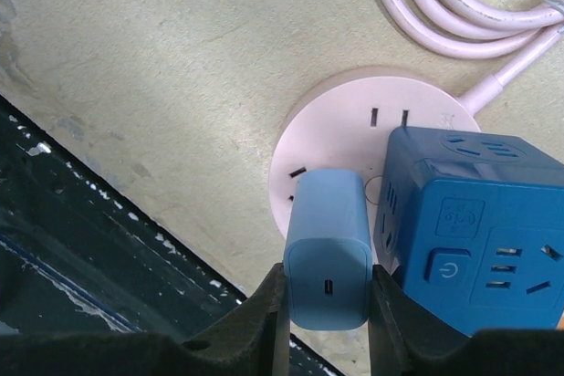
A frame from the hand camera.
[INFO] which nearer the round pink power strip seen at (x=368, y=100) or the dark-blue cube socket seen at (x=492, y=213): the dark-blue cube socket
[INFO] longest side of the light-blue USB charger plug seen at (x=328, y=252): 0.059 m
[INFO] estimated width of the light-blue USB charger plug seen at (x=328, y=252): 0.026 m
